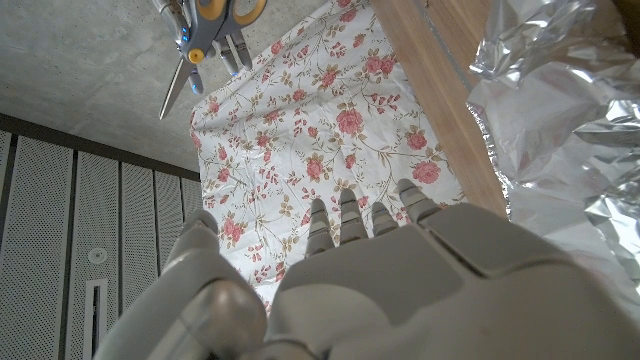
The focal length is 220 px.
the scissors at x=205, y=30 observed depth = 237 millimetres
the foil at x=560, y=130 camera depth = 195 millimetres
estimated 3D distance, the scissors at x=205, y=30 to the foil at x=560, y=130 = 350 millimetres
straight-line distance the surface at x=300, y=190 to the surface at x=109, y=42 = 914 millimetres
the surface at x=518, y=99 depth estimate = 236 millimetres
